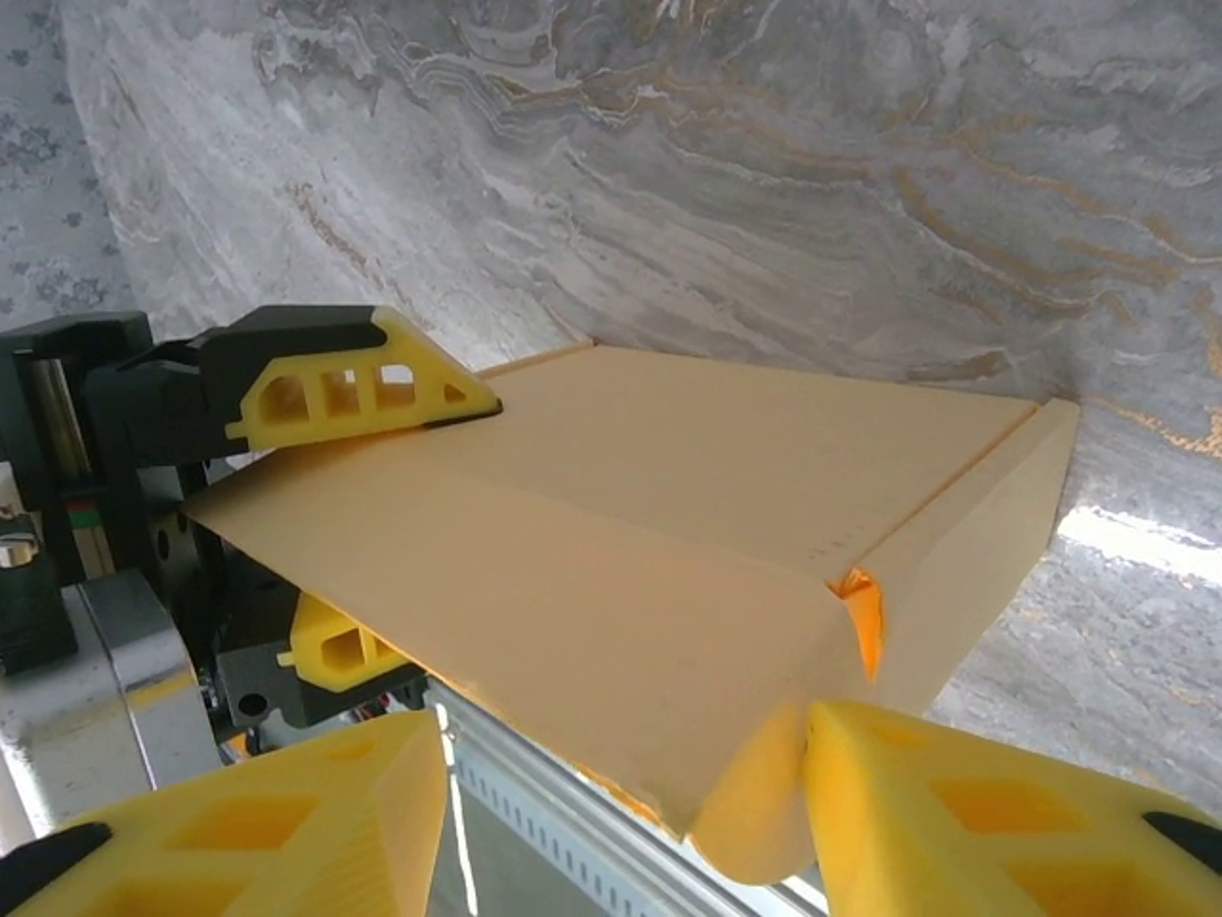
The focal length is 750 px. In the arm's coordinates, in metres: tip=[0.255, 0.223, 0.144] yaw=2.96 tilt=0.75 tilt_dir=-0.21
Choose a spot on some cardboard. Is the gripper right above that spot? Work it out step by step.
Cardboard: at (608, 558)
Going straight down, the gripper lands at: (989, 435)
Offset right in the image: about -0.024 m
Offset up in the image: about 0.007 m (as if seen from straight overhead; perspective puts the point's pixel below the landing spot)
Image right, in the arm's axes = (cos(yaw), sin(yaw)) = (cos(2.96), sin(2.96)) = (-0.984, 0.181)
Image up, in the arm's axes = (-sin(yaw), cos(yaw)) = (-0.181, -0.984)
Move = offset right * image right + offset up * image up = -0.024 * (-0.984, 0.181) + 0.007 * (-0.181, -0.984) = (0.022, -0.011) m
Target = tip + move = (0.255, 0.223) + (0.022, -0.011) = (0.277, 0.212) m
Distance to move = sqrt(0.022^2 + (-0.011)^2) = 0.025 m
Lined up (within 0.02 m)? 0.025 >= 0.02, so no
